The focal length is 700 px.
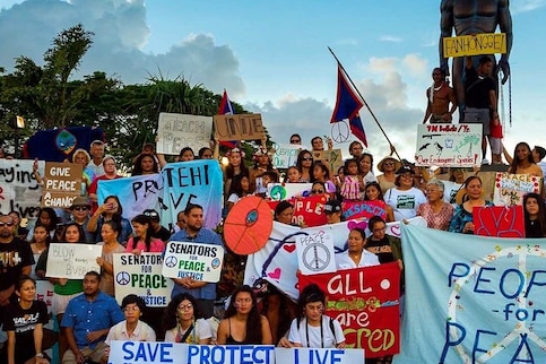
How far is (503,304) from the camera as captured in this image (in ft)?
21.3

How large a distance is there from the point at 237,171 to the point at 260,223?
2733 mm

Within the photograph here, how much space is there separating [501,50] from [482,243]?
5.49 m

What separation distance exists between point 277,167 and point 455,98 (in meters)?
3.44

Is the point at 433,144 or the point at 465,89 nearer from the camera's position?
the point at 433,144

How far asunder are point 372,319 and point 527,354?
149 cm

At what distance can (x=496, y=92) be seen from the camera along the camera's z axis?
12263 mm

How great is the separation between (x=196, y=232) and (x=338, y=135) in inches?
233

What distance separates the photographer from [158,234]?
7911mm

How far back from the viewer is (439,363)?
6.73 m

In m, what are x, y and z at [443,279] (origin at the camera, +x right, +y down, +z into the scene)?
(1.68, 0.96, 6.82)

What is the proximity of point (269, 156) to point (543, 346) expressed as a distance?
6705mm

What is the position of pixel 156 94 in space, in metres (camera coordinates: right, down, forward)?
(-5.29, -4.01, 32.18)

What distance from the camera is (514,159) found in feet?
28.2

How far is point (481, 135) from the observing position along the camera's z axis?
9.99m

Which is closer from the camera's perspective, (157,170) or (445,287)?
(445,287)

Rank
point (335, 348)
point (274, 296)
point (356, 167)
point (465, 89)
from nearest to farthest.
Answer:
point (335, 348) < point (274, 296) < point (356, 167) < point (465, 89)

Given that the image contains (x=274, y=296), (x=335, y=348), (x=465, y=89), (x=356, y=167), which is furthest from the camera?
(x=465, y=89)

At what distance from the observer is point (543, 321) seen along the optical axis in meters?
6.34

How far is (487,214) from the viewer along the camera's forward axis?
23.8 ft

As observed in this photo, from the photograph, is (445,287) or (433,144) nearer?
(445,287)

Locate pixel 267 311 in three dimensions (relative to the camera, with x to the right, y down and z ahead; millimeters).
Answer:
(-51, 1312, 7207)

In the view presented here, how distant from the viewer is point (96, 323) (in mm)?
7487
